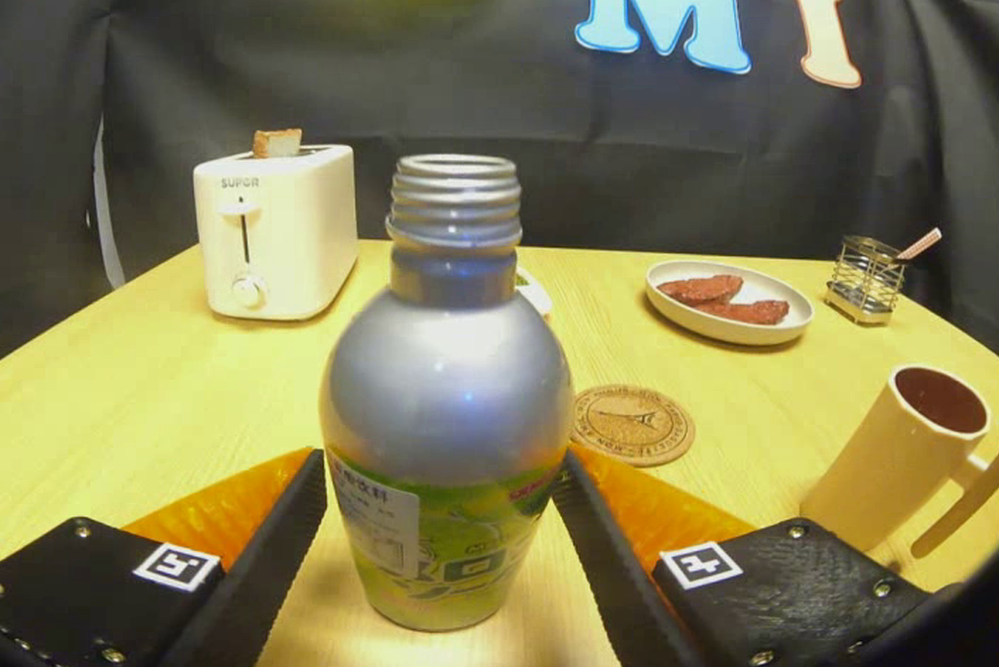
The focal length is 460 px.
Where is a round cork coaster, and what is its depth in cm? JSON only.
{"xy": [634, 422], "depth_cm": 27.6}
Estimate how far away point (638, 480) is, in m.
0.11
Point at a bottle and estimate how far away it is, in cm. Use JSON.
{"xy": [446, 405], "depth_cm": 9.0}
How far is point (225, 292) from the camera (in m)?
0.40
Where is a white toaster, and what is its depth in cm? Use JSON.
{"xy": [276, 203], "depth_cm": 36.2}
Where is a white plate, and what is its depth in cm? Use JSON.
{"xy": [766, 288], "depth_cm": 46.1}
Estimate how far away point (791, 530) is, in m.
0.07
